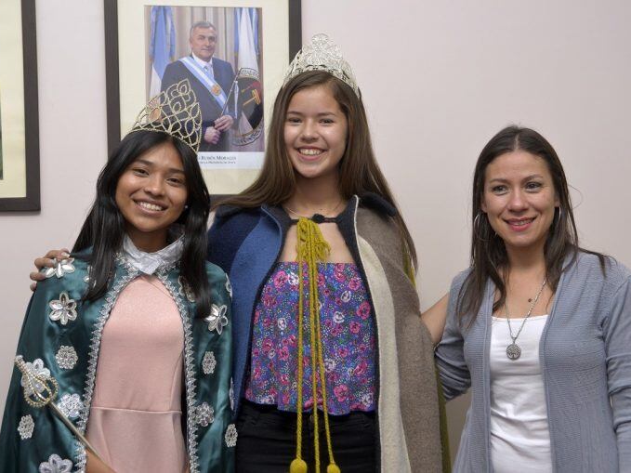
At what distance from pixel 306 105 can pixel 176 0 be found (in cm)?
68

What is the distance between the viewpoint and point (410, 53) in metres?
2.28

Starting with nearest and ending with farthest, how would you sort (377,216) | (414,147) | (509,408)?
(509,408) < (377,216) < (414,147)

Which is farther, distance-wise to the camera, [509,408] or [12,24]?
[12,24]

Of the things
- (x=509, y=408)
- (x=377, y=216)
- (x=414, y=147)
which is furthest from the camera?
(x=414, y=147)

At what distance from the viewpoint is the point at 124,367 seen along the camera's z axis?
1541mm

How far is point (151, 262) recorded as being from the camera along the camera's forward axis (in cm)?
163

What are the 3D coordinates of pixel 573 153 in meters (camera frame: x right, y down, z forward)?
(0.87, -0.28, 2.36)

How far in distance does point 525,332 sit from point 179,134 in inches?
36.6

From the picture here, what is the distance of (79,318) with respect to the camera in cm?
153

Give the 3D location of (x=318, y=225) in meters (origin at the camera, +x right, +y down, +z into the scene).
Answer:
(0.01, -0.03, 1.82)

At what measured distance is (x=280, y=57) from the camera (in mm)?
2210

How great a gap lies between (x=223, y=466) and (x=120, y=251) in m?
0.55

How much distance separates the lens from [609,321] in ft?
4.89

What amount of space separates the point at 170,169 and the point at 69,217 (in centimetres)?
68

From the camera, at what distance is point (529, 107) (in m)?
2.33

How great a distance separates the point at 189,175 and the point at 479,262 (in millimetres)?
736

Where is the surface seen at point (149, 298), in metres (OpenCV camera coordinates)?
(-0.38, 0.14, 1.60)

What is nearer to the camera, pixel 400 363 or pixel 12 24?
pixel 400 363

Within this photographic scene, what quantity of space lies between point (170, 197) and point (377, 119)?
898 mm

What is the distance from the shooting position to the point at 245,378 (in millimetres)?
1702

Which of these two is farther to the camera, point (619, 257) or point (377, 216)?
point (619, 257)

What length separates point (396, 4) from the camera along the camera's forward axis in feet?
7.42
